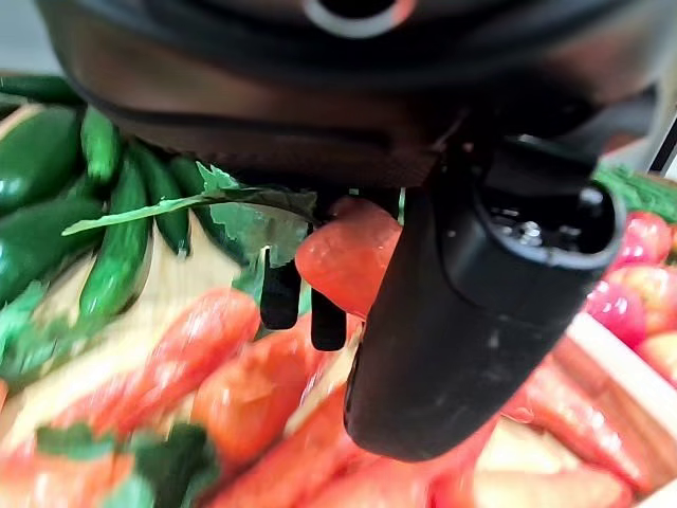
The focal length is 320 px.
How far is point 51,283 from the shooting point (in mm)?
200

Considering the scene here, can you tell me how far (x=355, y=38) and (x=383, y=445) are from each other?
0.09m

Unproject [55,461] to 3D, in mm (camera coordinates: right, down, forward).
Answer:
(-109, 71, 115)

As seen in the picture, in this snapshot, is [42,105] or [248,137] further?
[42,105]

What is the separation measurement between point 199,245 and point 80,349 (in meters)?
0.12

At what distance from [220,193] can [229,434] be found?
0.10 m

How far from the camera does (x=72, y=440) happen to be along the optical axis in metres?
0.12

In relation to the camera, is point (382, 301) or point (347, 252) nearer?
point (382, 301)

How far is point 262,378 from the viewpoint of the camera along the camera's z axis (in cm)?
15.5

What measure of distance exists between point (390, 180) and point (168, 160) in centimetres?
32.7

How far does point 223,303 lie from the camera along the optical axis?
0.608 ft

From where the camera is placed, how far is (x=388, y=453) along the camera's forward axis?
8.6 cm

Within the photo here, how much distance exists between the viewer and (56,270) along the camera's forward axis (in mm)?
207

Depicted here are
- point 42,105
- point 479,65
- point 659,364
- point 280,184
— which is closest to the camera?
point 479,65

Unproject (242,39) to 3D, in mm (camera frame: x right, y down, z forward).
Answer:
(-14, -28, 40)

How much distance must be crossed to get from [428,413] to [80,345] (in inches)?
7.82

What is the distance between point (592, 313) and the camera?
240 mm

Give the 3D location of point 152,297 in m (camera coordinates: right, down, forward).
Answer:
(-0.137, 0.021, 0.218)

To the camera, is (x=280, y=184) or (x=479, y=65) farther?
(x=280, y=184)

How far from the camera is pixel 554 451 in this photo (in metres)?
0.18

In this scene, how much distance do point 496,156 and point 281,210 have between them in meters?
0.07

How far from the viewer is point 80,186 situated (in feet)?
0.84

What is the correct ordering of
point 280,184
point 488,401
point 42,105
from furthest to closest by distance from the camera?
point 42,105, point 280,184, point 488,401
